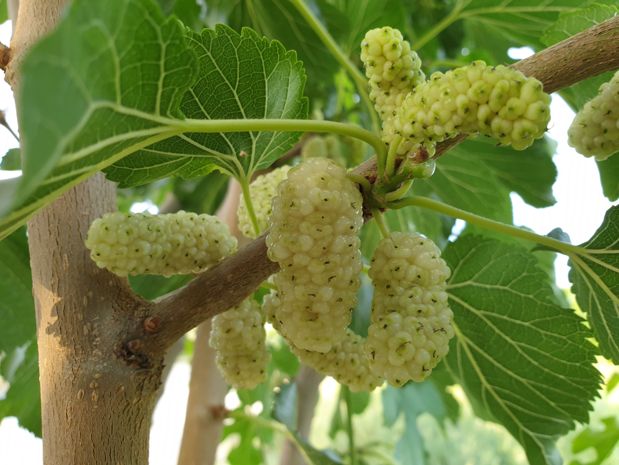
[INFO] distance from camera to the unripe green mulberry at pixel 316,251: 97mm.
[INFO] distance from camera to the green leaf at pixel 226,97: 113mm.
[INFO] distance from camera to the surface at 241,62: 113mm.
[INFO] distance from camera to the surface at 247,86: 113mm.
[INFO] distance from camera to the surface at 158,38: 87mm.
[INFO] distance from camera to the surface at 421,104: 91mm.
